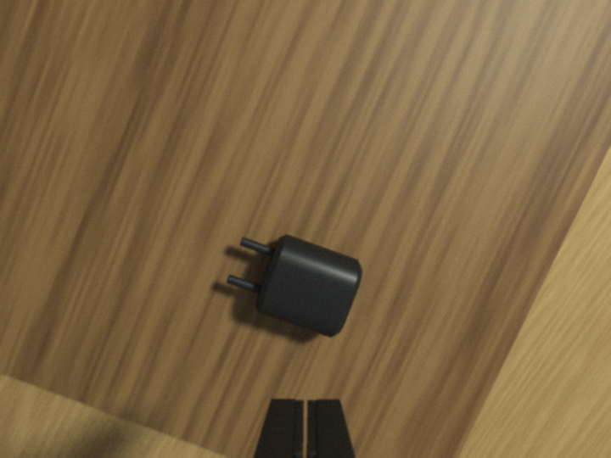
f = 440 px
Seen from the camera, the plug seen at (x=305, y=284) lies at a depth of 19.7 cm.
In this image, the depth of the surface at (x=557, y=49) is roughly 21.6 cm.
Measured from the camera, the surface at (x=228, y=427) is 23.0 cm away.
